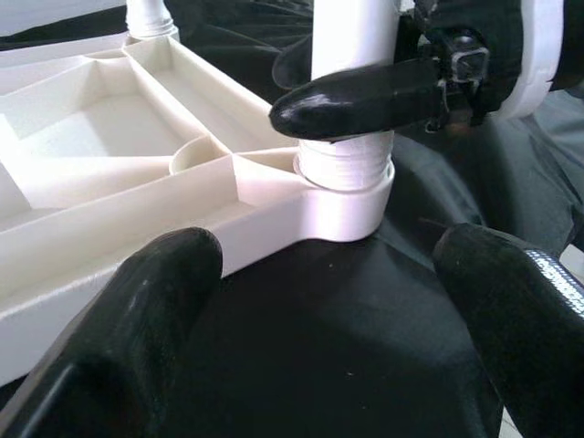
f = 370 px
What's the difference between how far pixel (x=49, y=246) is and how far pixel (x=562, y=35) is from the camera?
4cm

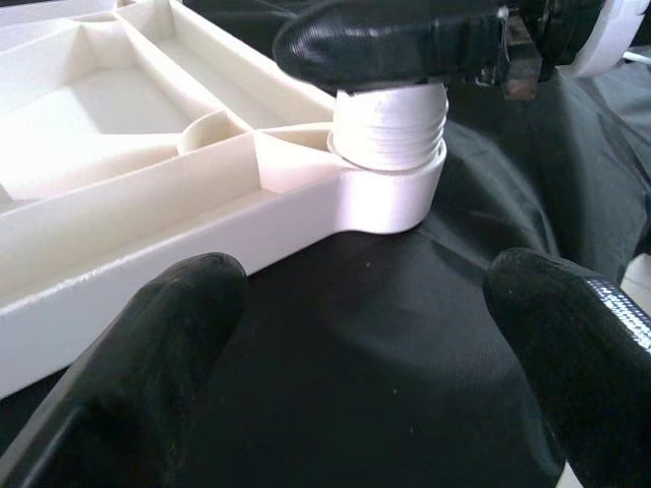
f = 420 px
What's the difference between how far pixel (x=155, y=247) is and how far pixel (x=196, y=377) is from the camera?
6cm

